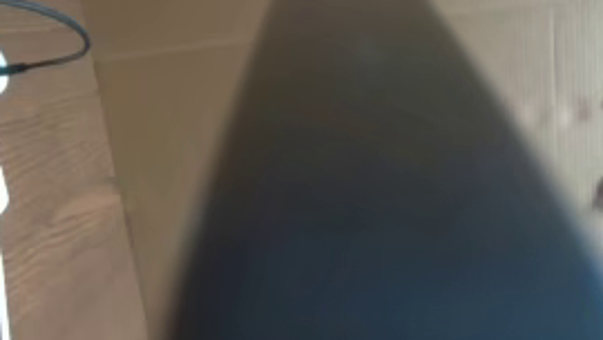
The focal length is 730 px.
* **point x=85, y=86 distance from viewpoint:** 99.1 cm
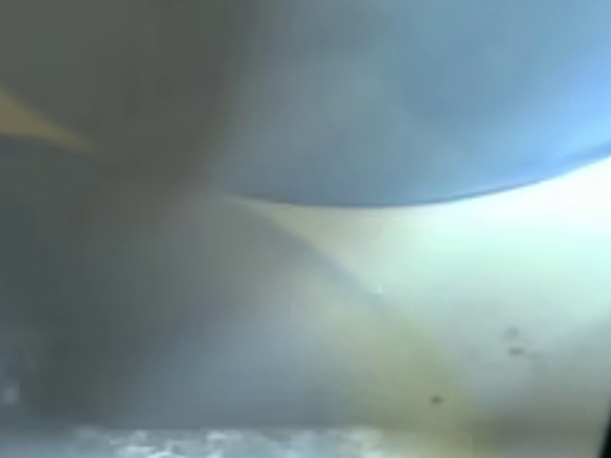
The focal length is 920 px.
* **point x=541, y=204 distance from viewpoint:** 7.6 cm
